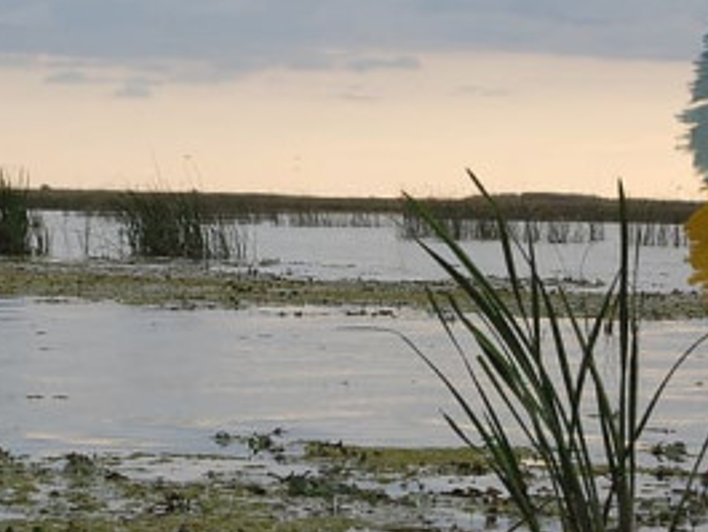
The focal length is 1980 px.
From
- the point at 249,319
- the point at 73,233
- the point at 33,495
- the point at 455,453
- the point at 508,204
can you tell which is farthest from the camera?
the point at 508,204

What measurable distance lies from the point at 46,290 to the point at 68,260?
9120mm

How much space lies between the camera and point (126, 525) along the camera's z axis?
8.66 m

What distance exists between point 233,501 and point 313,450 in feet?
6.93

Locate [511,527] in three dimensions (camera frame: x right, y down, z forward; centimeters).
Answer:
(65, 108, 813)

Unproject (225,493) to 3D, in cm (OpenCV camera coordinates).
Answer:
(-63, 111, 967)

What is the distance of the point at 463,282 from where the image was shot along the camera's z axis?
692 cm

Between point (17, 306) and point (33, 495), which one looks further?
point (17, 306)

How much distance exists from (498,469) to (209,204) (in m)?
32.6

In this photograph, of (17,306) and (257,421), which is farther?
(17,306)

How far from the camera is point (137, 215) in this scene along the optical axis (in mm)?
38935

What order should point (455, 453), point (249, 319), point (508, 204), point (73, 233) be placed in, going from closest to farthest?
point (455, 453) < point (249, 319) < point (73, 233) < point (508, 204)

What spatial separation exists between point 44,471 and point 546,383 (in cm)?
410

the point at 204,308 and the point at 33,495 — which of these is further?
the point at 204,308

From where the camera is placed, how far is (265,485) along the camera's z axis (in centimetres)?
1000

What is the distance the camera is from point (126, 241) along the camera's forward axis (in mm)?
42911

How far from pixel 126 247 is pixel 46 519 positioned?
112 feet

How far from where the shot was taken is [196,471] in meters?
10.6

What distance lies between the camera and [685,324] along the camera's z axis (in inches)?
917

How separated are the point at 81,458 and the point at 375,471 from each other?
161 cm

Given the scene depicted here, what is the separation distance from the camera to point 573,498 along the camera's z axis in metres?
7.47

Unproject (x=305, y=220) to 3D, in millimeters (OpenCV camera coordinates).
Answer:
(-1747, -1650, 71883)

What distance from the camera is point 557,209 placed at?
66.1 m
